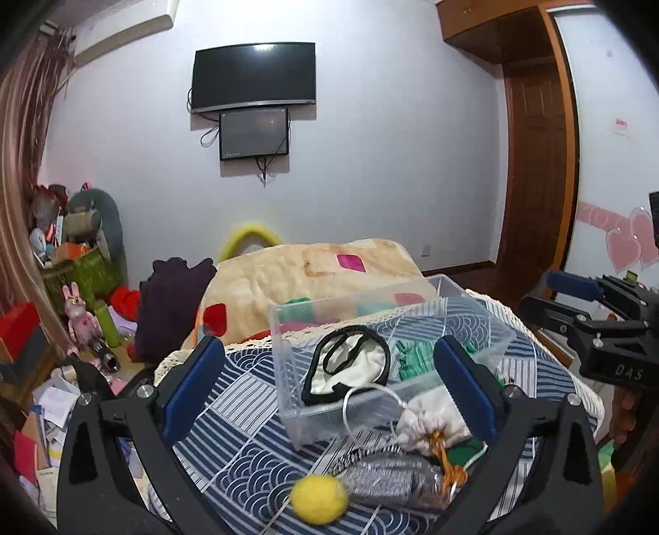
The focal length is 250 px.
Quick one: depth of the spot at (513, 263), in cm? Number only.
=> 181.8
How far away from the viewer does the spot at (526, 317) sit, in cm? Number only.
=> 12.6
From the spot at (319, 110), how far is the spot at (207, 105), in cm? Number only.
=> 66.3
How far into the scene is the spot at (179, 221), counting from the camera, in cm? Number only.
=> 133.6
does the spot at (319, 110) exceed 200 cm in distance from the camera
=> no
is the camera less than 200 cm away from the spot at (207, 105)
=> yes
